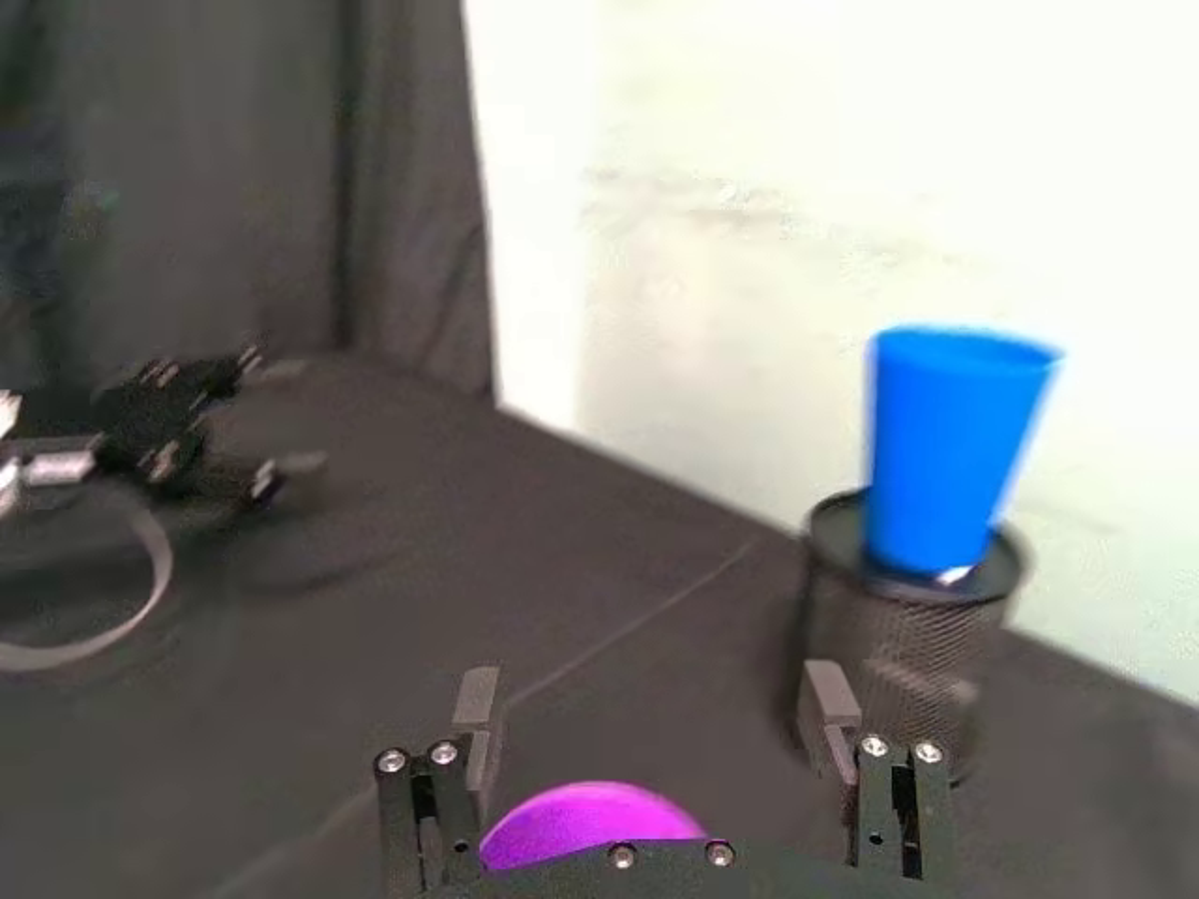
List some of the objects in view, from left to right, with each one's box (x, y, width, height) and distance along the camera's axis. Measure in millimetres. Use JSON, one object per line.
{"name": "black curtain", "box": [0, 0, 491, 395], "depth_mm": 712}
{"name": "black mesh container", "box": [798, 493, 227, 286], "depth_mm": 270}
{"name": "blue plastic cup", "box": [867, 326, 193, 249], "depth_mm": 245}

